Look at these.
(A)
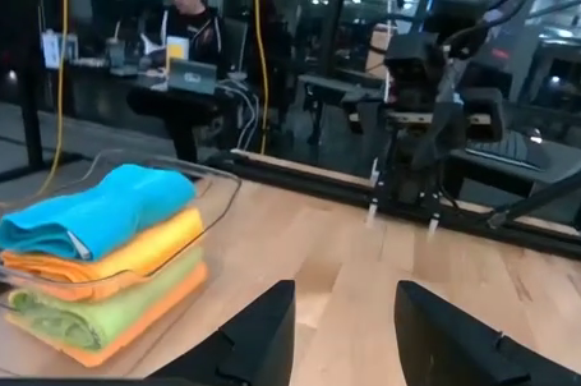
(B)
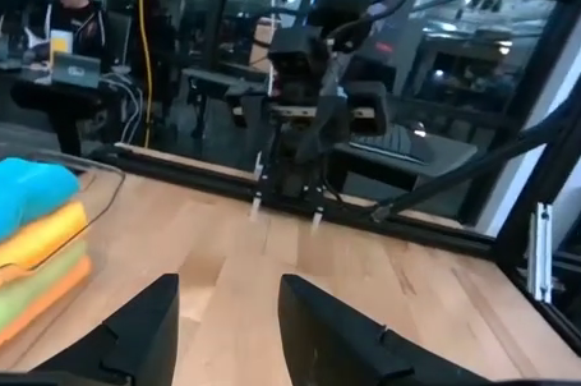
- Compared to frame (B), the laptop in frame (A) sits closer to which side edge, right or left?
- Right.
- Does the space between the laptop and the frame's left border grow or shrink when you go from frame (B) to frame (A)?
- Grow.
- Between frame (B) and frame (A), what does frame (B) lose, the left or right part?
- Left.
